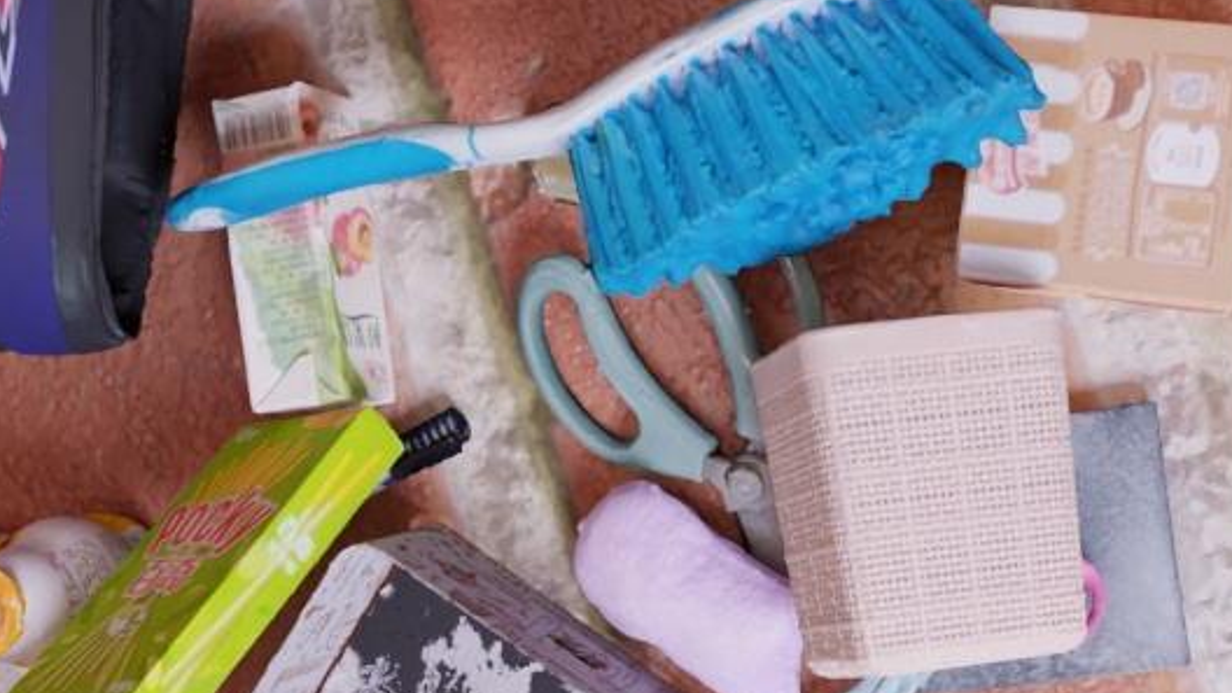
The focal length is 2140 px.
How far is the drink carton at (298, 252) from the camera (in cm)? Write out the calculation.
Edge pixels: (279, 87), (327, 406)
Physical span ≈ 12.4 cm
Apparent span = √((327 − 279)² + (406 − 87)²) = 323 px
Depth = focal length × physical span ÷ apparent span = 2140 × 12.4 ÷ 323 = 82.2 cm
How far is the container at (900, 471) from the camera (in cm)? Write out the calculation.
Edge pixels: (904, 319), (939, 669)
Physical span ≈ 11.7 cm
Apparent span = √((939 − 904)² + (669 − 319)²) = 352 px
Depth = focal length × physical span ÷ apparent span = 2140 × 11.7 ÷ 352 = 71.1 cm
